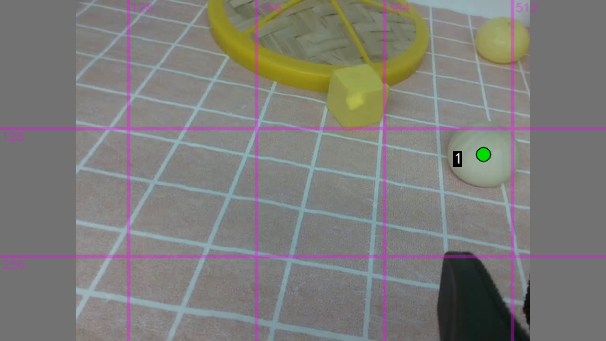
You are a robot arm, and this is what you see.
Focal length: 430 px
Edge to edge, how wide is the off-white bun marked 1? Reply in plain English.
It's about 5.2 cm across.
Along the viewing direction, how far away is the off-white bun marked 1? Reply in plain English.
The camera is 31.9 cm from the off-white bun marked 1.
